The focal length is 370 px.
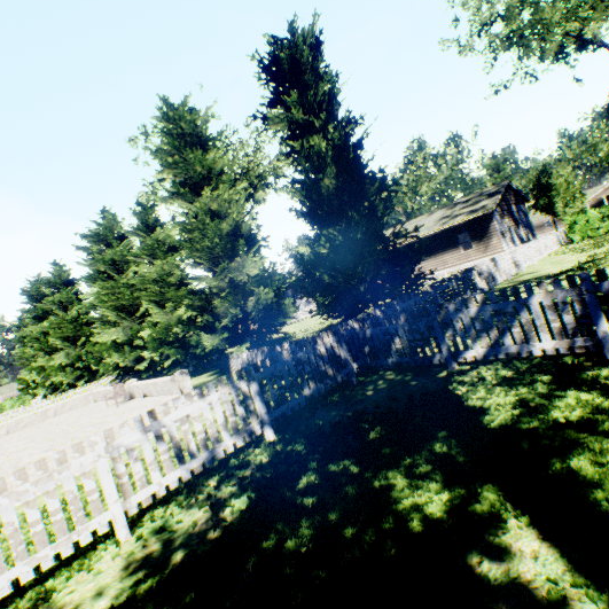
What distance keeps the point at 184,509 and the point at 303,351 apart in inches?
142

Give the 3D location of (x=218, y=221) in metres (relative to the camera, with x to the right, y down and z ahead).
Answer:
(-3.92, -3.81, 16.64)

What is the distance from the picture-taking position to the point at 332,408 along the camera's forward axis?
766 cm

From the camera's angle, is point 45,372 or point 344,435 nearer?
point 344,435

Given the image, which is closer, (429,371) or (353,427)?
(353,427)

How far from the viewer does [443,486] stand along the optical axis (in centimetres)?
386

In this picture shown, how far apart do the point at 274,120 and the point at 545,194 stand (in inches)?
1339

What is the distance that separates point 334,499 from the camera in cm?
426

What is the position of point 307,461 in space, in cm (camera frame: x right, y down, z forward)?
(5, 226, 544)

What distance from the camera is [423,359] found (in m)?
8.09

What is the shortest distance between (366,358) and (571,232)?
25.3m

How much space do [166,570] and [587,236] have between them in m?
32.1

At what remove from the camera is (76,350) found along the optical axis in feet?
105

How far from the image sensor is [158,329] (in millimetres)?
20043

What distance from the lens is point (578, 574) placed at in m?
2.53

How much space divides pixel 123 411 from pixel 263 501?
48.5 feet

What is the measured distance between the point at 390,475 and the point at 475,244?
94.6 ft

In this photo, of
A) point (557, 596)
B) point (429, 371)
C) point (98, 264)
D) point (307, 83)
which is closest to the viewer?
point (557, 596)

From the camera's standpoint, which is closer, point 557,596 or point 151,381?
point 557,596

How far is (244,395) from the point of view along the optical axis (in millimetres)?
6865

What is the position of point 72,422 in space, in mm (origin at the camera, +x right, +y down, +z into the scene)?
(-11696, 5916, 19063)

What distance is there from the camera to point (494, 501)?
10.9 ft

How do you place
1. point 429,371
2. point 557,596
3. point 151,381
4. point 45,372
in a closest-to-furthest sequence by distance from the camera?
point 557,596 < point 429,371 < point 151,381 < point 45,372
